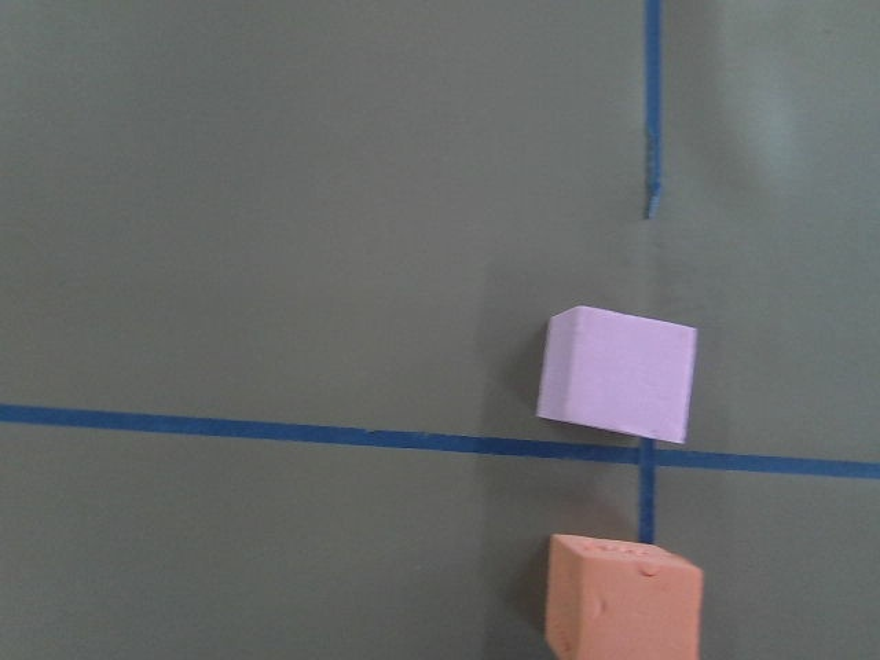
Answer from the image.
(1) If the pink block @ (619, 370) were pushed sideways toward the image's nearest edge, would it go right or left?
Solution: Right
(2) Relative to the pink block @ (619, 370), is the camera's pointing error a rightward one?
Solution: No
